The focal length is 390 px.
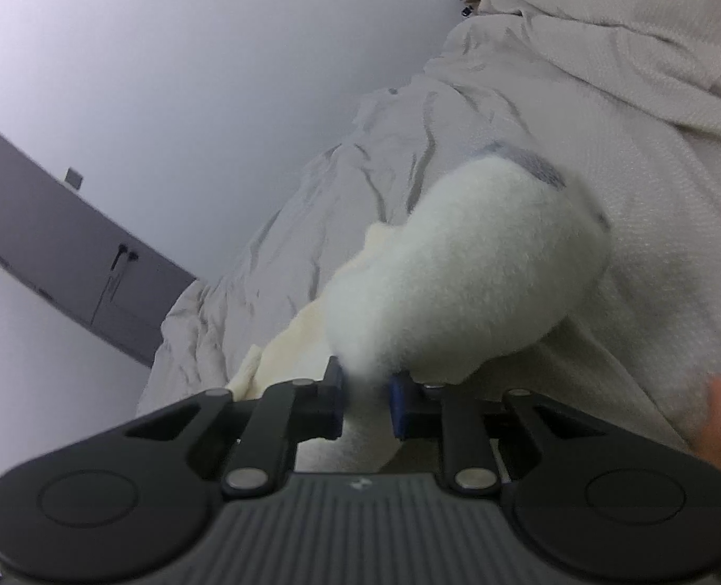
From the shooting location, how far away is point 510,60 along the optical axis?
0.472 m

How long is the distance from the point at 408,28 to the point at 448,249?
1197 mm

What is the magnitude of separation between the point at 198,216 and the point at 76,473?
1559 mm

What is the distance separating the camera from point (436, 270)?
0.121 metres

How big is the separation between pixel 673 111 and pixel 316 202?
2.132 feet

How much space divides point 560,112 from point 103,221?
5.779 ft

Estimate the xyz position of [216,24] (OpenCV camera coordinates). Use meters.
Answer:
(-0.460, -0.838, 0.959)

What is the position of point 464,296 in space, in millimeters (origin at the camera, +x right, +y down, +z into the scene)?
(33, 1, 121)

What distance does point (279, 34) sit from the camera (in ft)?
3.294

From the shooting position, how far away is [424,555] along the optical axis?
4.4 centimetres

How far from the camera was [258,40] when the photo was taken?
1.013 m

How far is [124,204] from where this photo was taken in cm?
139.3

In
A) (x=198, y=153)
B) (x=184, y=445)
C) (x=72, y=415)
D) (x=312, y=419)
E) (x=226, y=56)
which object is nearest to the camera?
(x=184, y=445)

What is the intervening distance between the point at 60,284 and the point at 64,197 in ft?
1.973

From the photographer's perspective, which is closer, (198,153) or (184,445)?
(184,445)

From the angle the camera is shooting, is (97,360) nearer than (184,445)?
No

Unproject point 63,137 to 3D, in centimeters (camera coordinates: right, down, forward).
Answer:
(-120.3, -61.2, 114.8)

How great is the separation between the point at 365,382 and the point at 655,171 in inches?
10.99

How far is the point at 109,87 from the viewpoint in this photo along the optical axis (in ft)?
3.434

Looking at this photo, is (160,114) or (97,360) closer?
(160,114)

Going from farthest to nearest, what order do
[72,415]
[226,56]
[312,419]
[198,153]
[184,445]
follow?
[72,415] → [198,153] → [226,56] → [312,419] → [184,445]

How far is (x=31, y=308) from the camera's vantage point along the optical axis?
5.615 feet

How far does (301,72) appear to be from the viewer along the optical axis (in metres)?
1.096
